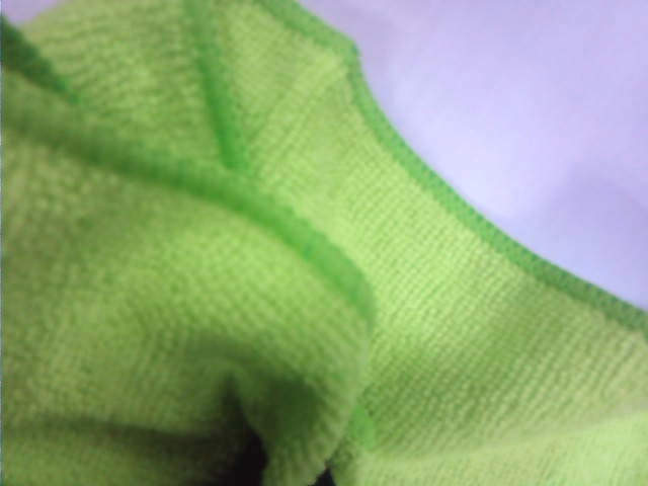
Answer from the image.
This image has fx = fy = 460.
the spot at pixel (224,456) distance from viewpoint	9.8cm
distance camera to the spot at pixel (225,462)	9.8cm
depth reading for the spot at pixel (223,466)	9.8cm
